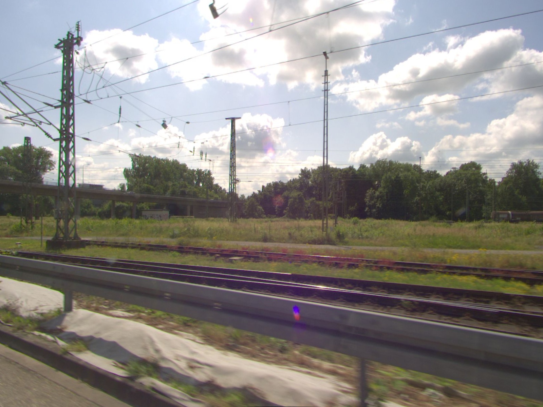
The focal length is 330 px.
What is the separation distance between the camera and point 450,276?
935 cm

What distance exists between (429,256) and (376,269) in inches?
147

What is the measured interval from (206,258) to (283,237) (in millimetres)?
10587

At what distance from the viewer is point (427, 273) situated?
10.7 m

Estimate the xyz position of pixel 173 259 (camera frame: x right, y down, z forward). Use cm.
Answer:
(-390, 216, 1330)

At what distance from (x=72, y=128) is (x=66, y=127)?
373 mm

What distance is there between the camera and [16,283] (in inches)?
232

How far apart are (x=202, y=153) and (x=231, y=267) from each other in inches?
988

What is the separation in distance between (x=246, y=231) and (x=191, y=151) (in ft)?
34.0

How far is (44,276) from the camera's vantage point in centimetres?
455

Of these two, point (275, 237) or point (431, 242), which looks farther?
point (275, 237)

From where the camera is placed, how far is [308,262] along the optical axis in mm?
12165

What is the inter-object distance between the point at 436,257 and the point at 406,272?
3.22 m

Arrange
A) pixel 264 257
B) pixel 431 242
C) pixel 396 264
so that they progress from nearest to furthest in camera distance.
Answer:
pixel 396 264
pixel 264 257
pixel 431 242

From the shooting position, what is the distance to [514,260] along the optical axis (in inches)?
490

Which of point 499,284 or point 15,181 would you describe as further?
point 15,181

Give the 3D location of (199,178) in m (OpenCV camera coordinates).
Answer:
(-7.39, -2.44, 34.68)

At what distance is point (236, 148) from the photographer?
44.0 m

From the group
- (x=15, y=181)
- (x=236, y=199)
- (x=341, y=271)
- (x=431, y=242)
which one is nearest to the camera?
(x=341, y=271)

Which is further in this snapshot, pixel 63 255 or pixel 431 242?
pixel 431 242

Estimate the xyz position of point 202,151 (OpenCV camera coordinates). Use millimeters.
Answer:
(-7116, -5104, 34577)

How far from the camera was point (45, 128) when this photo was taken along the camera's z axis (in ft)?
57.8

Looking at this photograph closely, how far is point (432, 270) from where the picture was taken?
11840 millimetres
